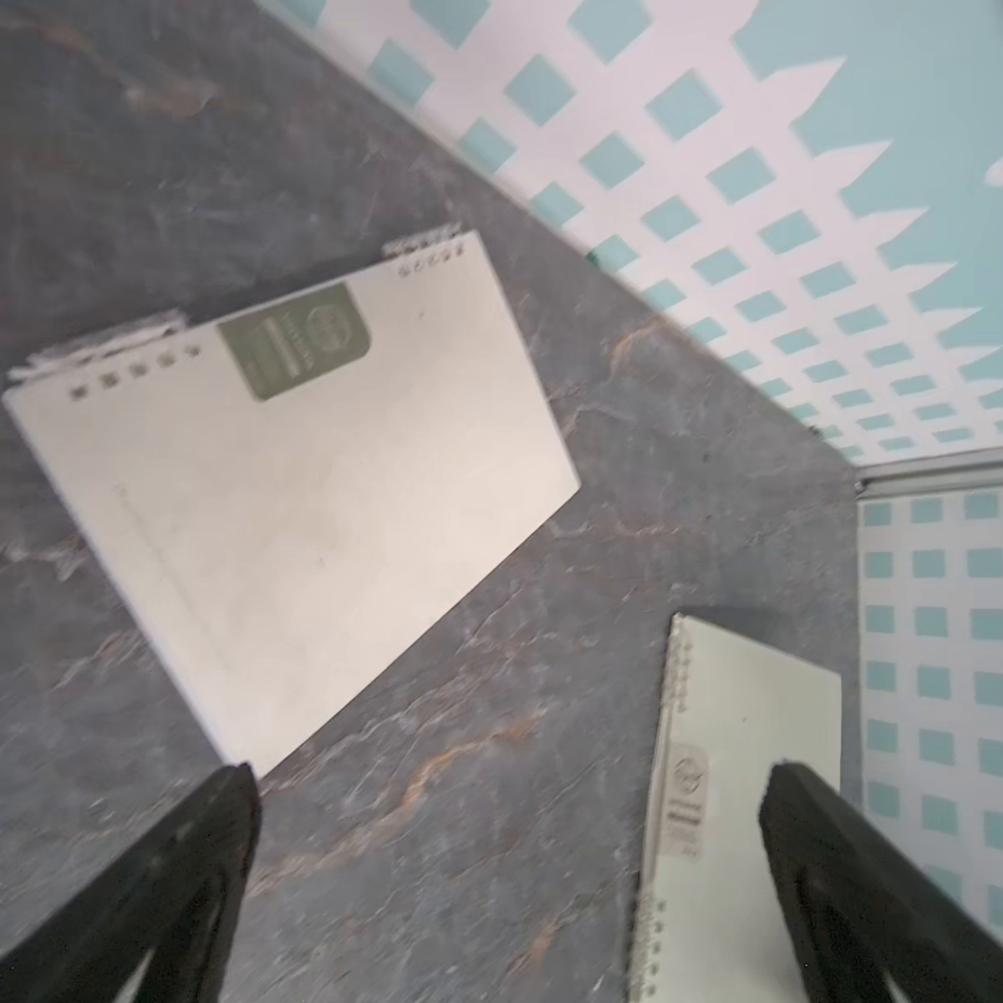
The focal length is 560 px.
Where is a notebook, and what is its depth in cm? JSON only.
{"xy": [301, 461], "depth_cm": 23.0}
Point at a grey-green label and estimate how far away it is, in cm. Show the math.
Pixel: (306, 336)
Endpoints: (238, 363), (357, 309)
Size in pixels = √((357 − 238)² + (363 − 309)²) = 131 px
Physical size ≈ 5.9 cm
Distance from the camera = focal length × physical size / size in pixels = 560 × 5.9 / 131 = 25.2 cm
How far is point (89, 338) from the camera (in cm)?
19.7
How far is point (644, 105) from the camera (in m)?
0.307
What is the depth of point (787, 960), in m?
0.431
